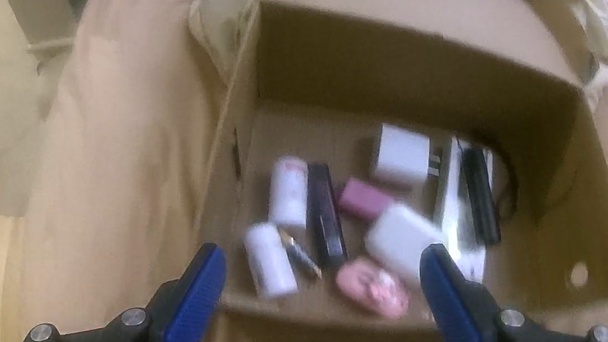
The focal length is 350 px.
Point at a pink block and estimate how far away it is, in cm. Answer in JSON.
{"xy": [363, 198], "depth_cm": 25.6}
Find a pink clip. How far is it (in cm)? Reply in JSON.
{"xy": [372, 288], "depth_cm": 21.8}
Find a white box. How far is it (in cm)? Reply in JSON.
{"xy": [453, 209], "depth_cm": 25.6}
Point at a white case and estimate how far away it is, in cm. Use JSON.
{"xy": [403, 238], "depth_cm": 22.9}
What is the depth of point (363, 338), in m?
0.217
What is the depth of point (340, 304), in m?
0.228
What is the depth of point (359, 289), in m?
0.222
